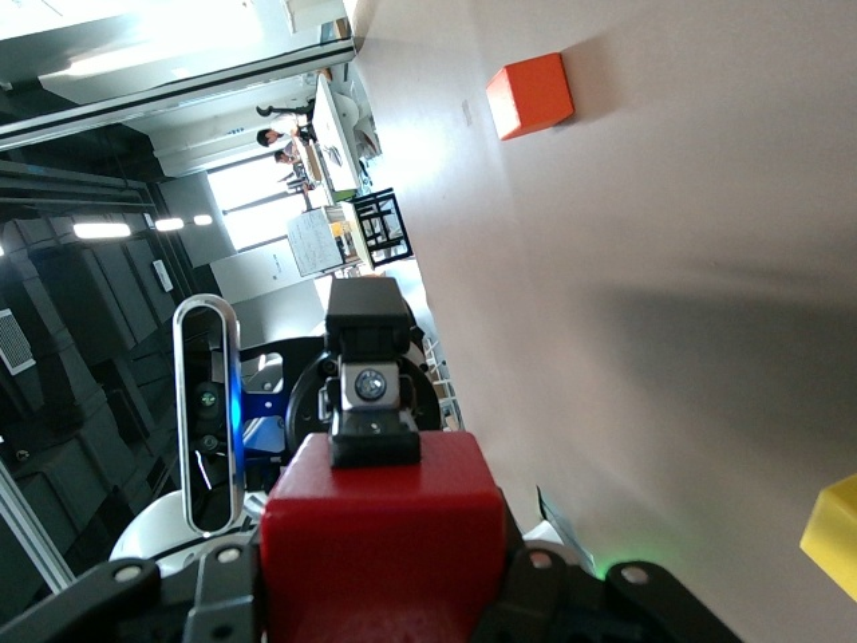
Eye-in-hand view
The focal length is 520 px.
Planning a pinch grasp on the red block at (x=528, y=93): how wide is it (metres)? 0.07 m, roughly.
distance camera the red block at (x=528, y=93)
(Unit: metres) Looks like 0.39 m.
